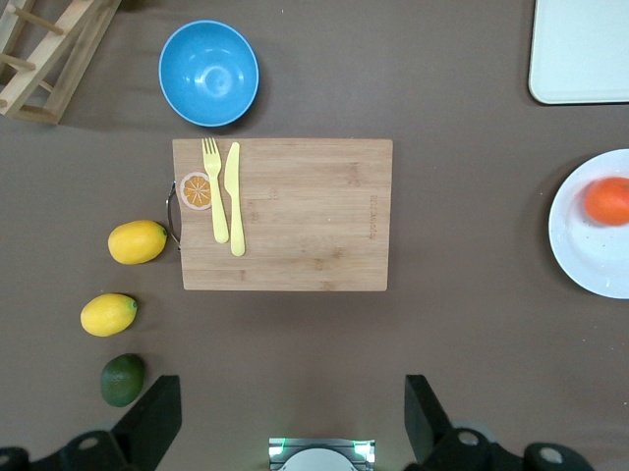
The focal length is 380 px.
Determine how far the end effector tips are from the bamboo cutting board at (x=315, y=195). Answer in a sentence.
It's 17.3 in.
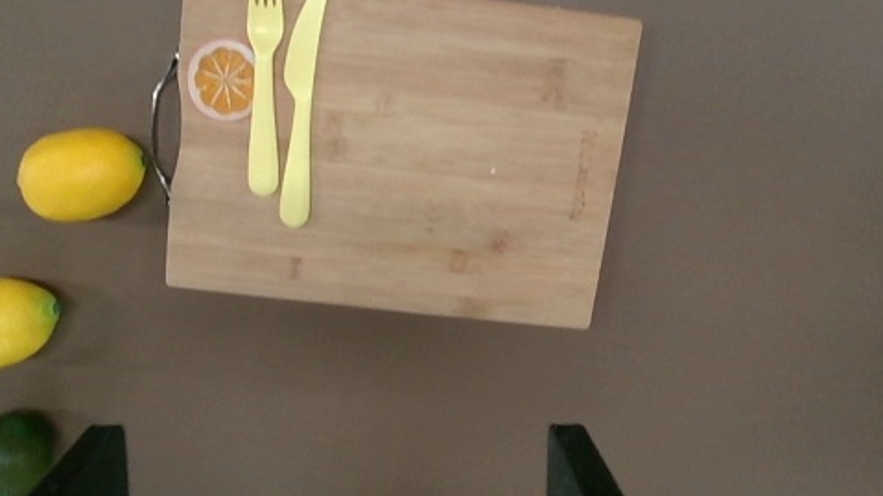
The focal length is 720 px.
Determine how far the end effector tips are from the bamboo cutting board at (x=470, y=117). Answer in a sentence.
It's 15.0 in.
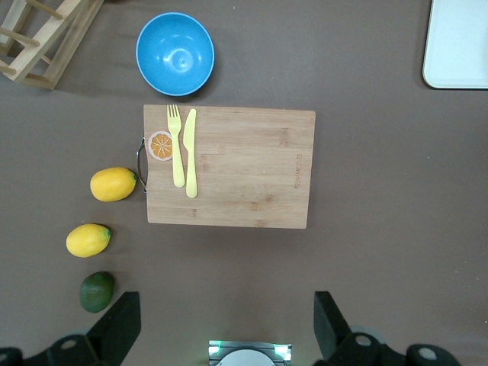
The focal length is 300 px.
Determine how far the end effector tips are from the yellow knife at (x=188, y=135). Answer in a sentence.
It's 17.7 in.
